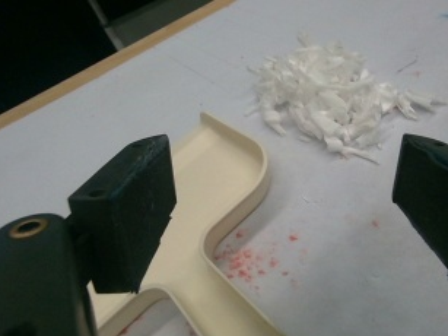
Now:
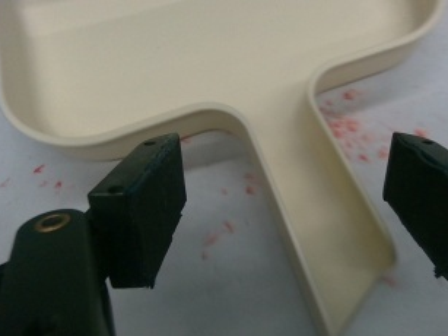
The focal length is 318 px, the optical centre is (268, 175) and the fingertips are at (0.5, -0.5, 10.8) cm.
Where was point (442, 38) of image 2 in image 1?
[287, 169]
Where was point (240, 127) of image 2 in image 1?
[166, 294]
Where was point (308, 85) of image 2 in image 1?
[200, 248]
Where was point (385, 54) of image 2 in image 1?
[253, 195]
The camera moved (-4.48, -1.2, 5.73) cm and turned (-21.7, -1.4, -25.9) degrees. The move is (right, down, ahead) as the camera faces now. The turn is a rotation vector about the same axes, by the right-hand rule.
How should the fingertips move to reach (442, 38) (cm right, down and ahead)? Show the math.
Same point in image 1: (287, 169)
Lens distortion: small
With the camera's turn undone = (287, 169) rotated by (21.7, 1.4, 25.9) degrees = (326, 58)
Disparity in x = 326 - 442 = -116 px
Pixels from centre = 326 - 268 = 58 px
Depth = (focal length * move right - pixels from centre * move ahead) / disparity = (318 * (-4.48) - 58 * 5.73) / (-116) = (-1424.64 - 332.34) / (-116) = -1756.98 / (-116) = 15.1 cm
Right of the camera ~ 8.4 cm
Down from the camera ~ -6.6 cm
Offset = (right, down, depth) - fingertips = (8.4, -6.6, 15.1) - (0.5, -0.5, 10.8) = (7.9, -6.1, 4.3) cm
Between the fingers? no
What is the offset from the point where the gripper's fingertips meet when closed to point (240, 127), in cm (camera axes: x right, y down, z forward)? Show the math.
Same point in image 1: (166, 294)
Lens distortion: small
With the camera's turn undone = (166, 294) rotated by (21.7, 1.4, 25.9) degrees = (165, 121)
Disparity in x = 165 - 240 = -75 px
Pixels from centre = 165 - 268 = -103 px
Depth = (focal length * move right - pixels from centre * move ahead) / disparity = (318 * (-4.48) - (-103) * 5.73) / (-75) = (-1424.64 - (-590.19)) / (-75) = -834.45 / (-75) = 11.1 cm
Right of the camera = (x - centre x) * depth / focal length = (240 - 268) * 11.1 / 318 = -1.0 cm
Down from the camera = (y - centre y) * depth / focal length = (127 - 175) * 11.1 / 318 = -1.7 cm
Offset = (right, down, depth) - fingertips = (-1.0, -1.7, 11.1) - (0.5, -0.5, 10.8) = (-1.5, -1.2, 0.3) cm
Between the fingers? maybe
